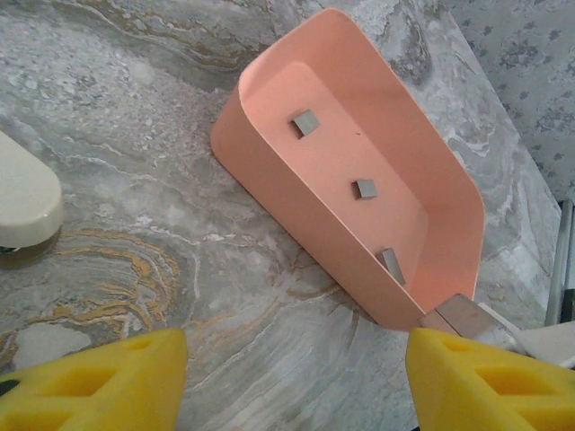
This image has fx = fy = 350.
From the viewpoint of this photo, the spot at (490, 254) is 34.3 cm away.
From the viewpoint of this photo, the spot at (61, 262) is 12.9 cm away.
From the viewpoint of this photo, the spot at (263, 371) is 16.4 cm away.
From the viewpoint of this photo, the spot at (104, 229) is 14.1 cm away.
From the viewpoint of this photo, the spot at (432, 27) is 42.8 cm away.
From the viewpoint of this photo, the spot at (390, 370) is 21.4 cm away.
